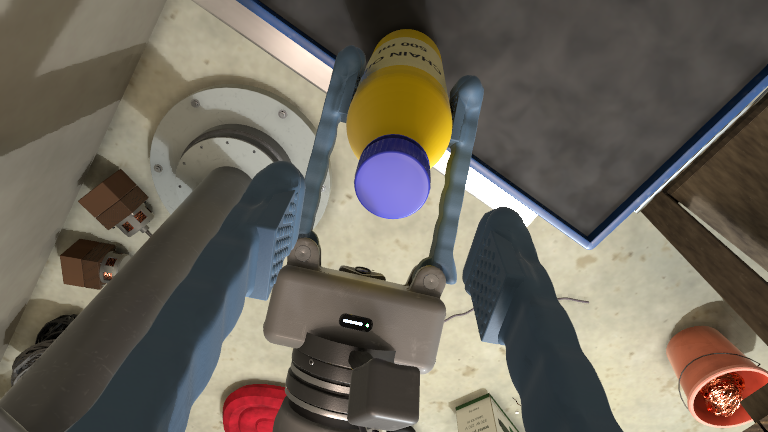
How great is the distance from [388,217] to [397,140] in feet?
0.115

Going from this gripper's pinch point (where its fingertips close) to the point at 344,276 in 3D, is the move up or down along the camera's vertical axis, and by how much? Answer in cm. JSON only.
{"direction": "down", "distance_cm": 3.1}

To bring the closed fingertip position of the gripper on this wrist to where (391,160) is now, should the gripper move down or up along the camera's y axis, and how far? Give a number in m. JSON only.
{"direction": "up", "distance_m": 0.028}

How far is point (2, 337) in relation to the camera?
1768 mm

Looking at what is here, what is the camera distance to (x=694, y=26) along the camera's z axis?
41.8 cm

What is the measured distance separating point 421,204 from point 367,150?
0.034 m

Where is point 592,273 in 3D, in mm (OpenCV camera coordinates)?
(691, 191, 1657)

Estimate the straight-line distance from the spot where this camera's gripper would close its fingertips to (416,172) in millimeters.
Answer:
48

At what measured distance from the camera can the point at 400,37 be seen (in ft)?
1.263

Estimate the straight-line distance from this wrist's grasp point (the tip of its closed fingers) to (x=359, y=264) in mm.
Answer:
1508

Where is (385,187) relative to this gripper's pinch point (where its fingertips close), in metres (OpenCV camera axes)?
(0.000, -0.017, 0.044)

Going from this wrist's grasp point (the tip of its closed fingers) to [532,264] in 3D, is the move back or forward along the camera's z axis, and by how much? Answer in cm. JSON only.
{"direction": "back", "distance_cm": 2.4}

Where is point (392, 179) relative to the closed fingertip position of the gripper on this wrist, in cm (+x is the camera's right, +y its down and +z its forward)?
(0.3, -2.0, 4.2)

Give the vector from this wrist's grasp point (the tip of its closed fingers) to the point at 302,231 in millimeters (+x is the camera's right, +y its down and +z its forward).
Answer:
(-48, 5, 113)

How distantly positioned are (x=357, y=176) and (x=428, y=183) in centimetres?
3.1

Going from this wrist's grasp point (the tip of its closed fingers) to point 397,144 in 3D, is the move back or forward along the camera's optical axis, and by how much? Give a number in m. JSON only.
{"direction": "forward", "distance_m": 0.043}

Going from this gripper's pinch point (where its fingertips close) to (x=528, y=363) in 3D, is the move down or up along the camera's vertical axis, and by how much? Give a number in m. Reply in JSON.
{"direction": "down", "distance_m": 0.033}

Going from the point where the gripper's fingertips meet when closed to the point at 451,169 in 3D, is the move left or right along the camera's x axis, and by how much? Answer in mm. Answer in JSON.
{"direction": "right", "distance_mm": 39}

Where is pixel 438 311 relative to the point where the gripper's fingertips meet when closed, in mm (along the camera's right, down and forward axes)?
(30, 49, 105)

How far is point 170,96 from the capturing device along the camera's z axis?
143.8 cm
